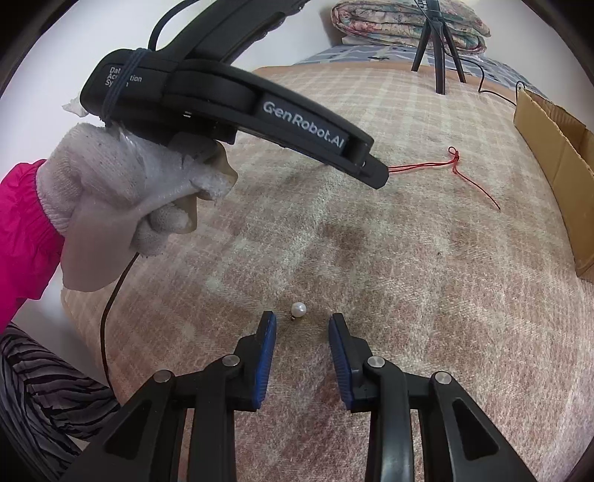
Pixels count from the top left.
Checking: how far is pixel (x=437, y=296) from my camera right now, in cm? Roughly 11.2cm.
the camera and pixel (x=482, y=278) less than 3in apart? No
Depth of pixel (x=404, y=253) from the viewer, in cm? Estimated at 13.1cm.
